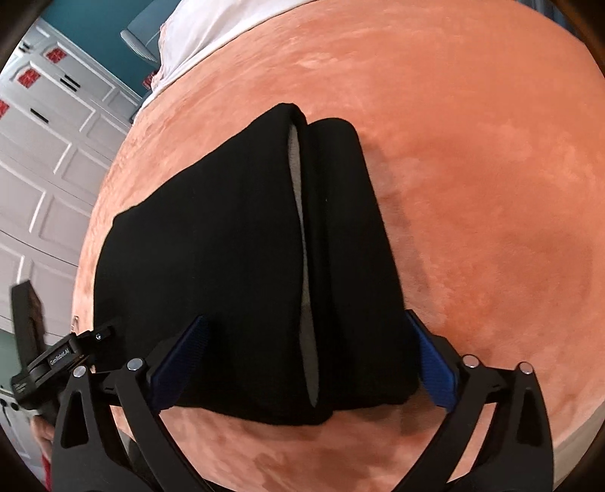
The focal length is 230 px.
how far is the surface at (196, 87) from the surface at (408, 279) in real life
That's roughly 62.9 cm.
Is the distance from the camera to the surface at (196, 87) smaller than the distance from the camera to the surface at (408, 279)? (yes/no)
No.
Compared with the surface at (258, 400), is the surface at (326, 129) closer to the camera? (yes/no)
No.
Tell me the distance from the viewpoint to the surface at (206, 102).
It's about 34.3 cm away.
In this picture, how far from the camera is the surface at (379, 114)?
15.7 cm.
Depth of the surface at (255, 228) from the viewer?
Roughly 11.7 cm from the viewpoint.
